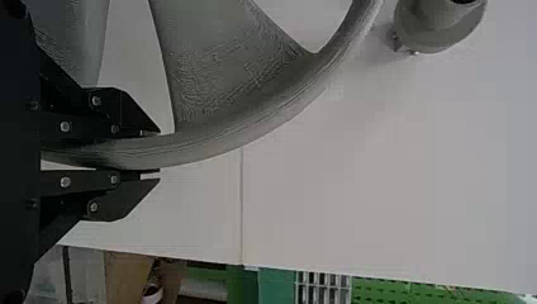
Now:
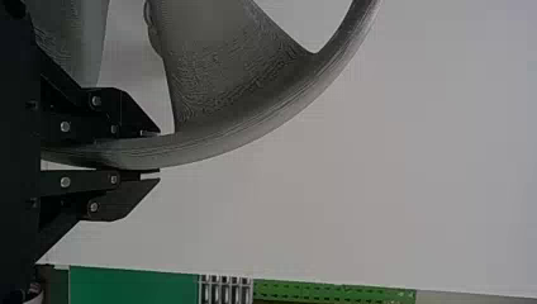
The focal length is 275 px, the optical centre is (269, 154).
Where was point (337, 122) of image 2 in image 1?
out of view
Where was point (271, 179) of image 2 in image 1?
[497, 175]
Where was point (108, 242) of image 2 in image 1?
[305, 245]
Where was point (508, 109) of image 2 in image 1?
out of view
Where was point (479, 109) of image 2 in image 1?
out of view
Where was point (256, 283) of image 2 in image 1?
[350, 286]
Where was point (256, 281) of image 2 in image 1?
[350, 284]
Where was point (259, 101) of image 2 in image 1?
moved
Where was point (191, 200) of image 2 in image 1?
[400, 200]
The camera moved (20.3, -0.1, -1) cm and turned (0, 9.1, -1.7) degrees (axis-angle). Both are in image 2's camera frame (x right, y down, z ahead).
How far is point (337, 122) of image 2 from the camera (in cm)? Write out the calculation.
Match in image 1: out of view, so can't triangulate
Depth ≈ 34.5 cm
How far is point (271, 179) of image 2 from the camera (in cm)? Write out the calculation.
Match in image 1: (497, 175)
Lens distortion: small
Corrected for the turn = (497, 175) rotated by (0, -9.1, 1.7) degrees = (431, 178)
Disparity in x = 431 - 271 = 160 px
Pixels from centre = 431 - 269 = 162 px
Depth = (focal length * move right - pixels from centre * move ahead) / disparity = (275 * 20.3 - 162 * (-1)) / 160 = (5582.5 - (-162)) / 160 = 5744.5 / 160 = 35.9 cm
